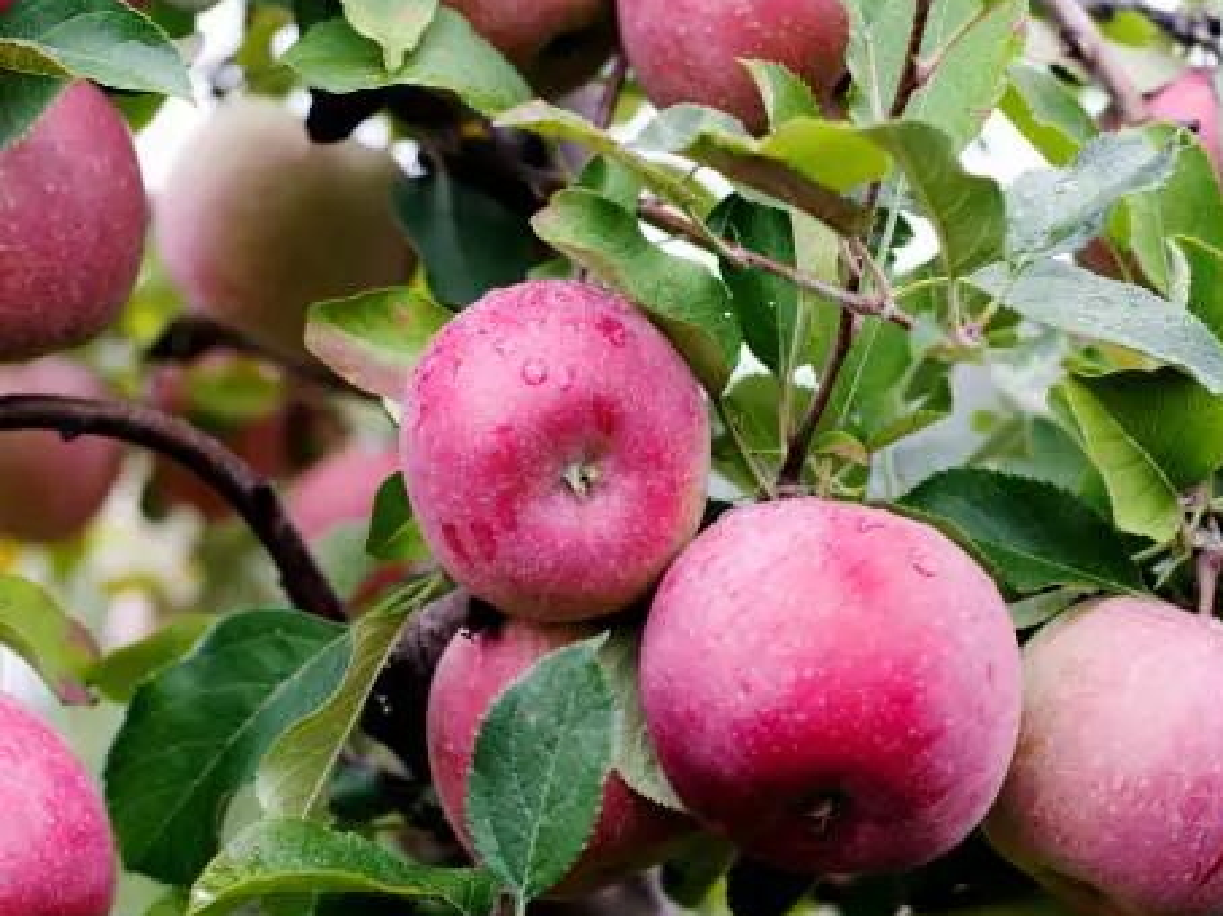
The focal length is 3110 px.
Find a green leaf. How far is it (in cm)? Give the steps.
Position in the image: (329, 871)
Endpoints: (211, 863), (497, 885)
Span in pixels = √((497 − 211)² + (885 − 863)²) = 287 px
Real span ≈ 5.8 cm
Distance from the camera = focal length × real span / span in pixels = 3110 × 5.8 / 287 = 62.9 cm
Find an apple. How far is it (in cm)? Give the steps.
Position in the image: (831, 685)
Endpoints: (680, 559), (981, 814)
Span in pixels = √((981 − 680)² + (814 − 559)²) = 394 px
Real span ≈ 8.2 cm
Distance from the camera = focal length × real span / span in pixels = 3110 × 8.2 / 394 = 64.7 cm
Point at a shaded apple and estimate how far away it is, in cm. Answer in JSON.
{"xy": [1154, 766], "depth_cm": 68.5}
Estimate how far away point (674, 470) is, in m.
0.672
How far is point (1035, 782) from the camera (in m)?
0.696
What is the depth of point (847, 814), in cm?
65.3
